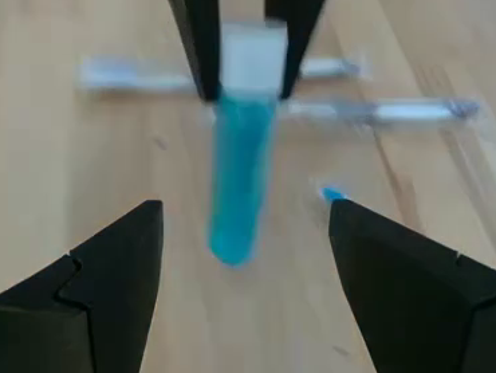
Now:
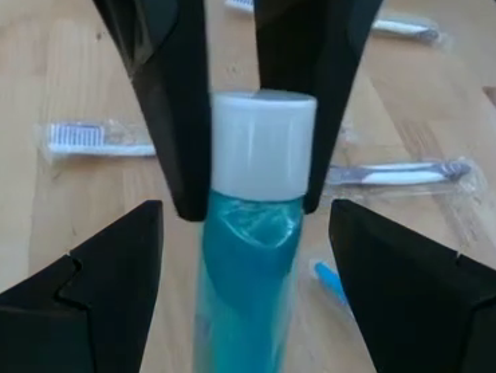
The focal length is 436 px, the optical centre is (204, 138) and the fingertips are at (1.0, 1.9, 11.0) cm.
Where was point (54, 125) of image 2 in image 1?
[89, 62]
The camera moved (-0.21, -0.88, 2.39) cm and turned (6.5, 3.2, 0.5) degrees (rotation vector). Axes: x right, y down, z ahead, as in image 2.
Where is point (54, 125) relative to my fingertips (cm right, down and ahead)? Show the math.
In image 1: (89, 62)
Lens distortion: small
With the camera's turn undone = (89, 62) rotated by (-6.5, -3.2, -0.5) degrees = (64, 112)
Disparity in y = 112 - 125 = -13 px
Pixels from centre = 112 - 138 = -26 px
Depth = (focal length * move down - pixels from centre * move ahead) / disparity = (436 * (-0.88) - (-26) * 2.39) / (-13) = (-383.68 - (-62.14)) / (-13) = -321.54 / (-13) = 24.7 cm
Right of the camera = (x - centre x) * depth / focal length = (54 - 204) * 24.7 / 436 = -8.5 cm
Down from the camera = (y - centre y) * depth / focal length = (125 - 138) * 24.7 / 436 = -0.7 cm
Offset = (right, down, depth) - fingertips = (-8.5, -0.7, 24.7) - (1.0, 1.9, 11.0) = (-9.5, -2.6, 13.7) cm
Between the fingers? no
